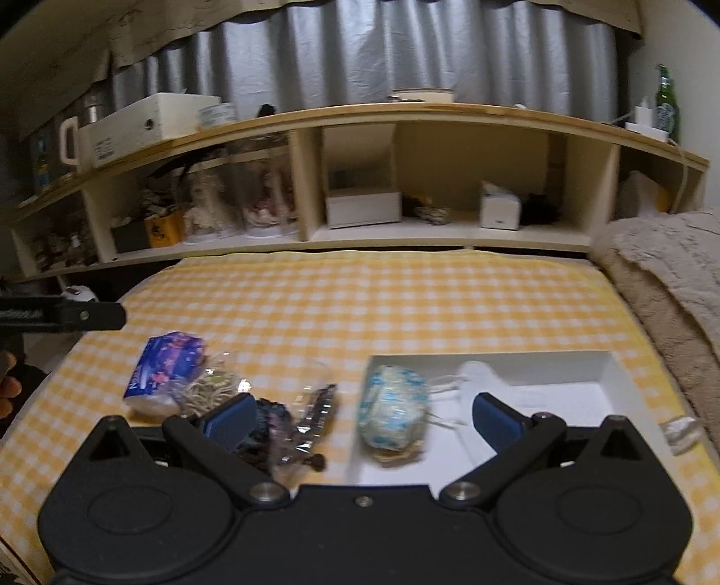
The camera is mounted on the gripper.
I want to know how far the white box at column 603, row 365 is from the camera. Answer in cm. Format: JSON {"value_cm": 35.8}
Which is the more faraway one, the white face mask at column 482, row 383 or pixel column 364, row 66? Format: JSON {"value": "pixel column 364, row 66"}
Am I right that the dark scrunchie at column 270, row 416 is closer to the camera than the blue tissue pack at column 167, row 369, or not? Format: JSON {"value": true}
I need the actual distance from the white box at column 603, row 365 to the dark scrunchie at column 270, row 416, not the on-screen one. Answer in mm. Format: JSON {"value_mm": 414}
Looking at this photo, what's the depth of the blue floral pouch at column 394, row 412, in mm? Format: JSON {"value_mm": 310}
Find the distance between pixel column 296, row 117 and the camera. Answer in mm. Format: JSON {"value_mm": 575}
